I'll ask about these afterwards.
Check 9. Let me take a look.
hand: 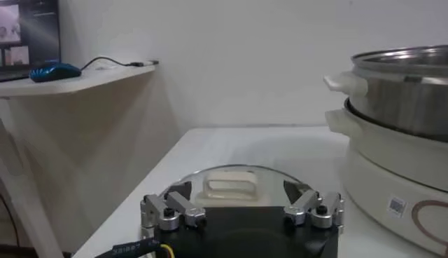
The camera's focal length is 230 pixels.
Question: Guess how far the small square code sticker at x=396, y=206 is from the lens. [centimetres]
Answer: 28.3

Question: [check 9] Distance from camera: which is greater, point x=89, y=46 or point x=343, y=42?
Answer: point x=89, y=46

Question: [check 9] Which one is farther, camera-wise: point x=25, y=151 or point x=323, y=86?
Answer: point x=25, y=151

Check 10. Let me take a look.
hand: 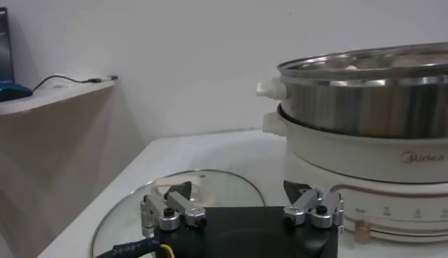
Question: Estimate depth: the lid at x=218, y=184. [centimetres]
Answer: 46.7

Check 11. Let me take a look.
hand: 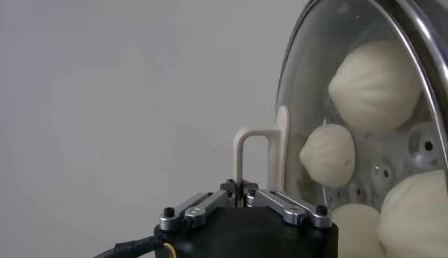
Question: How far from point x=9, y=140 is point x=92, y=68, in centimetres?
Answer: 26.3

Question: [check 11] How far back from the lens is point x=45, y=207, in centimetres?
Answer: 56.2

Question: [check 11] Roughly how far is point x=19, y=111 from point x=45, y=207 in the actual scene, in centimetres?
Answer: 23.6

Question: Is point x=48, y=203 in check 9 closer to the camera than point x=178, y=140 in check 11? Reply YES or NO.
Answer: NO

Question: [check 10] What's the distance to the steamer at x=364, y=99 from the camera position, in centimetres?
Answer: 24.3

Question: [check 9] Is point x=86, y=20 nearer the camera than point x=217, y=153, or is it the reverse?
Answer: point x=217, y=153

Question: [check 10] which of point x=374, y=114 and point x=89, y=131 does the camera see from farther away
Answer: point x=89, y=131

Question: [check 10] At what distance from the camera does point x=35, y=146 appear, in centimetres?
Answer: 83.9

